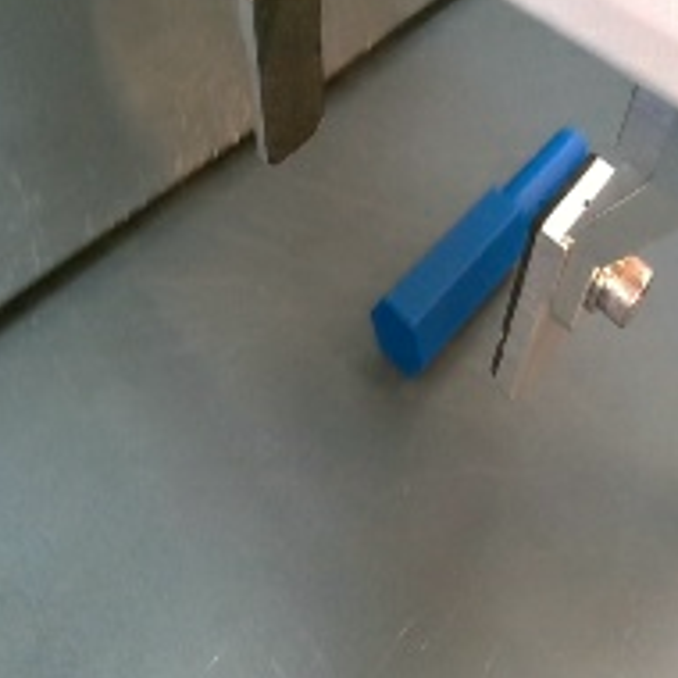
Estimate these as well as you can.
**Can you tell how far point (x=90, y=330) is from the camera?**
0.187 m

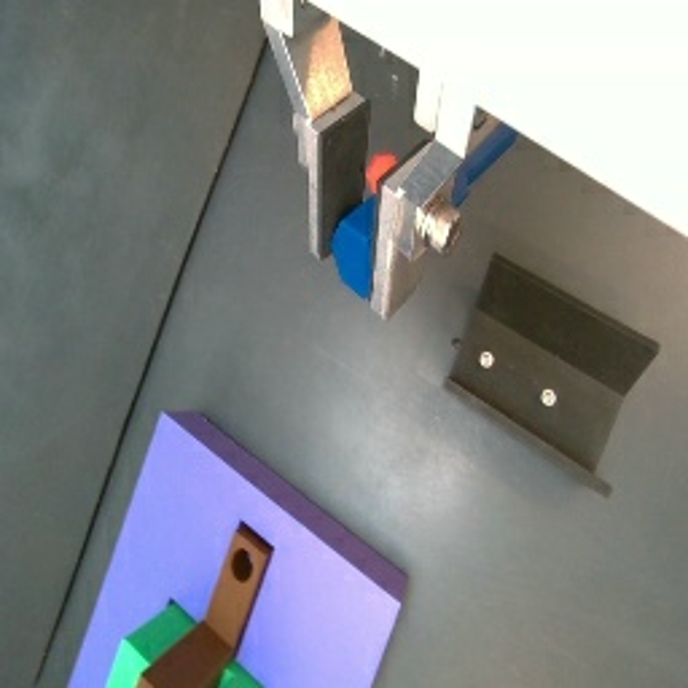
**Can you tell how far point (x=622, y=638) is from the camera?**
0.307 m

